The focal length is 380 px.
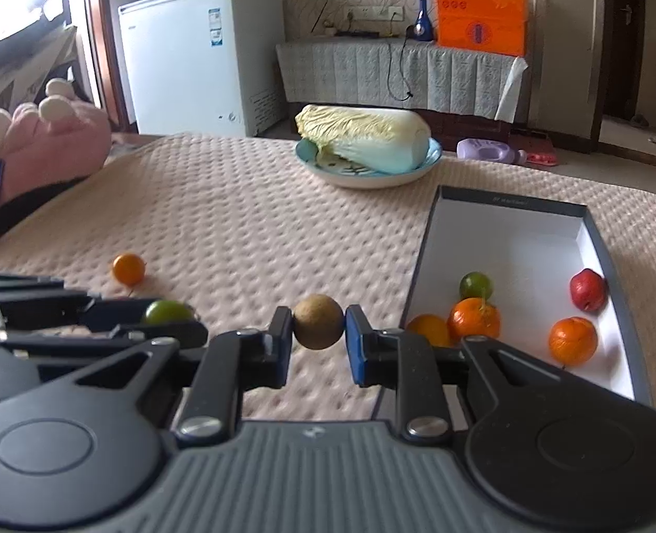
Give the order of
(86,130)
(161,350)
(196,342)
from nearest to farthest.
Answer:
(161,350), (196,342), (86,130)

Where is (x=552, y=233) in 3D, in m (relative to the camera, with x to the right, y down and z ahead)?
(0.242, -0.029, 0.366)

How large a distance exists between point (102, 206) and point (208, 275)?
253 millimetres

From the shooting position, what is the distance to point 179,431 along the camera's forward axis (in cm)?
5.6

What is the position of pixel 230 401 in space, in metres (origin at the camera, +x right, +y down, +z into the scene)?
(-0.018, 0.026, 0.069)

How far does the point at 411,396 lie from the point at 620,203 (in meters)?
0.54

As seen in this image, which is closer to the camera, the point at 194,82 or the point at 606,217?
the point at 606,217

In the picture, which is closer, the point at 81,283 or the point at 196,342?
the point at 196,342

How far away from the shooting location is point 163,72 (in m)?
1.78

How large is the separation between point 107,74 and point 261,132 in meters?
1.12

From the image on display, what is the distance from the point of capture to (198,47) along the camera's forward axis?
64.30 inches

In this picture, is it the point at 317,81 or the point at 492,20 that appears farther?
the point at 317,81

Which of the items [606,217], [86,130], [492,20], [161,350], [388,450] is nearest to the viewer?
[388,450]

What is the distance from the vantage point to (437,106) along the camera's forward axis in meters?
1.62

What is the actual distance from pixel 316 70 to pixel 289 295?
1.73 metres

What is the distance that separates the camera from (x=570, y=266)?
33.0cm

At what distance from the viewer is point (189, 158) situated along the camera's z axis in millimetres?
596

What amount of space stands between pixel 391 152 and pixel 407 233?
0.12 m

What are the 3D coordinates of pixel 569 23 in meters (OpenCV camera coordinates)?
(1.270, -1.193, 1.397)

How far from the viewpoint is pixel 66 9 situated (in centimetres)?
152.6

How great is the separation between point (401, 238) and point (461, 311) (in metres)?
0.15

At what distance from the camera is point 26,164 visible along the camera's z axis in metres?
0.44

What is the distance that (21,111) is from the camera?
0.50 metres
